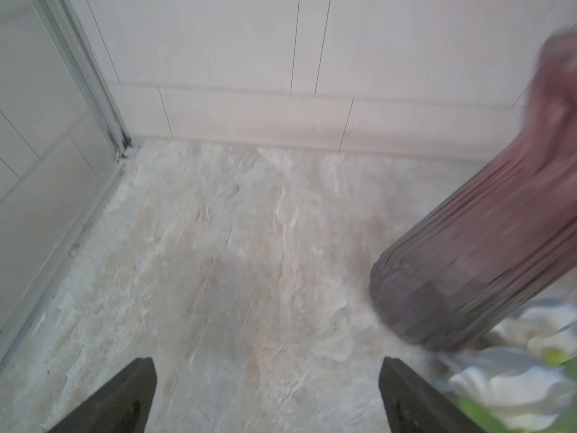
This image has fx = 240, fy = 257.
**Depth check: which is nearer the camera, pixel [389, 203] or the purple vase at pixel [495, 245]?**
the purple vase at pixel [495, 245]

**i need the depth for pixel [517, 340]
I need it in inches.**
about 8.8 in

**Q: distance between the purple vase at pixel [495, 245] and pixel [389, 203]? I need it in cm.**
about 19.8 cm

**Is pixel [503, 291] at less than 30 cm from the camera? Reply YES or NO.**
YES

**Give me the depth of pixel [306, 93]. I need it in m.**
about 0.371 m

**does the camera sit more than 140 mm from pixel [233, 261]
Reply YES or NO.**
YES

